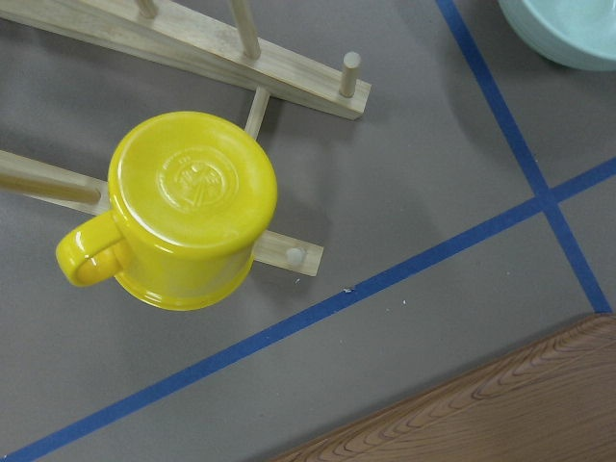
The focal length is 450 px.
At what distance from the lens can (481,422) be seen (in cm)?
26.1

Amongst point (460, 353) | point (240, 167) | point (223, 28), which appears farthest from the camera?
point (460, 353)

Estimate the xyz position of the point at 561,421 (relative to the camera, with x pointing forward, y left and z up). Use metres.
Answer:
(0.260, -0.148, -0.110)

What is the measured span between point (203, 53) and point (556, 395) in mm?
282

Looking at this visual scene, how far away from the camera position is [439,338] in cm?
27.6

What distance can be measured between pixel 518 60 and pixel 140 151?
0.783 ft

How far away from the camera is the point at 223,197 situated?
17.8 cm

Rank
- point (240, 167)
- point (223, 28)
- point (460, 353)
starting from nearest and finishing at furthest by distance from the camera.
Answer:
1. point (240, 167)
2. point (223, 28)
3. point (460, 353)

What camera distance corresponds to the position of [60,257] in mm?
181

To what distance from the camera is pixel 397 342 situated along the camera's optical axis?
27.7cm

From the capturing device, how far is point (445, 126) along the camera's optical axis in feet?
0.922

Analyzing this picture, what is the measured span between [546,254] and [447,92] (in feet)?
0.389

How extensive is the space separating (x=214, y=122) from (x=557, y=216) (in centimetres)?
21.8

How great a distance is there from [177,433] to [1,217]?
177 millimetres

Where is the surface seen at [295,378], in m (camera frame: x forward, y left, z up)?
(0.277, 0.007, -0.090)

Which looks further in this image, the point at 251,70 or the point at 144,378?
the point at 144,378

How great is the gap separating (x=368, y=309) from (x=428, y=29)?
18.1 centimetres

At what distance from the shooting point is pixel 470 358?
10.85 inches

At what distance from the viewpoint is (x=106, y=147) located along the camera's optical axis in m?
0.284

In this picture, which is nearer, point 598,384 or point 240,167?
point 240,167

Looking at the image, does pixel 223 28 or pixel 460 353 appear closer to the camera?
pixel 223 28

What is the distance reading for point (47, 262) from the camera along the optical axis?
0.926 ft

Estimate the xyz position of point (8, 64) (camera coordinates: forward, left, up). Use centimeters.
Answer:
(28.7, 19.4, 10.9)
